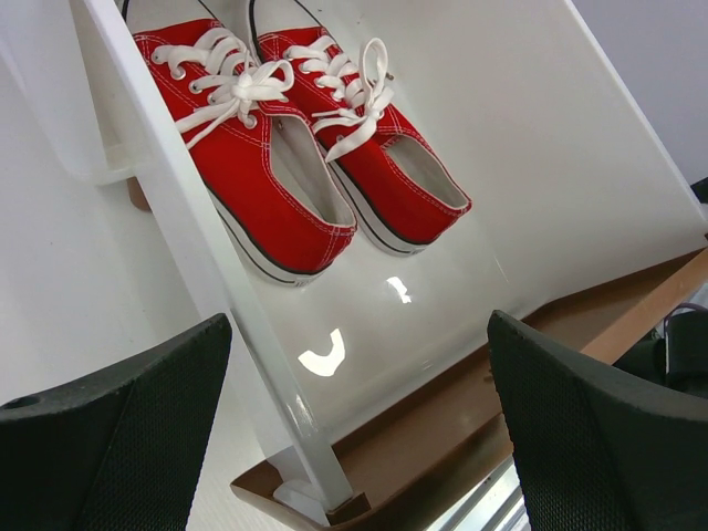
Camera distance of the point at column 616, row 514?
0.075 meters
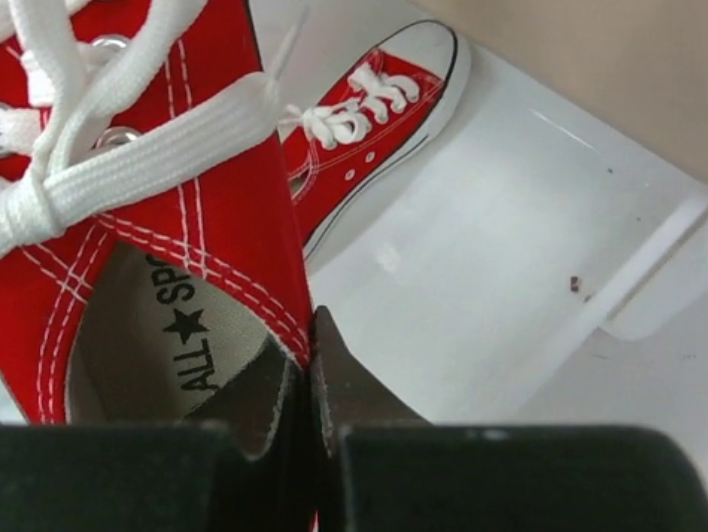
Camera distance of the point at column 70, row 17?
0.094 meters
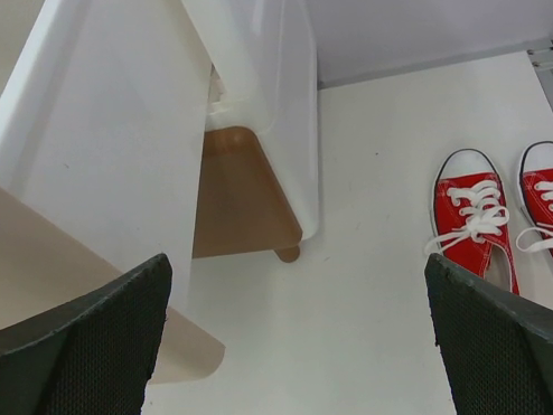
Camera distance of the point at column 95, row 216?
0.181 meters
